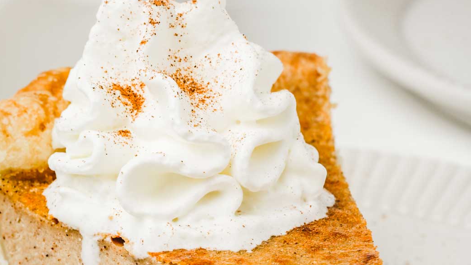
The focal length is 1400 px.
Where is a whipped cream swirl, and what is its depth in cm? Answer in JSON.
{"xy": [180, 134], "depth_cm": 29.1}
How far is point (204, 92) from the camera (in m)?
0.307
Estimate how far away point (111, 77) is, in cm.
30.6
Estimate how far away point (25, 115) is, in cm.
32.0
